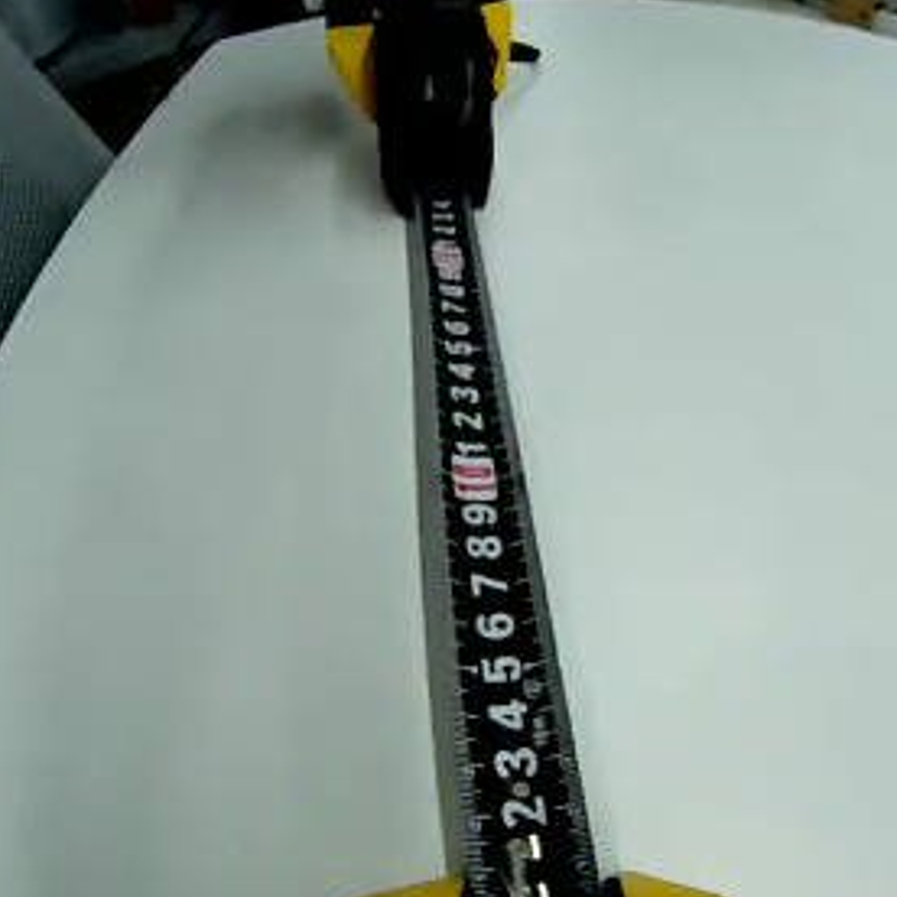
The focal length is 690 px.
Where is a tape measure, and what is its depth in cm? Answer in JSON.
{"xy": [502, 710], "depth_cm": 13.7}
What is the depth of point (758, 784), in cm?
13.7
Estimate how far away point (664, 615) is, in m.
0.16
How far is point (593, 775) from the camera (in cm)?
13.8
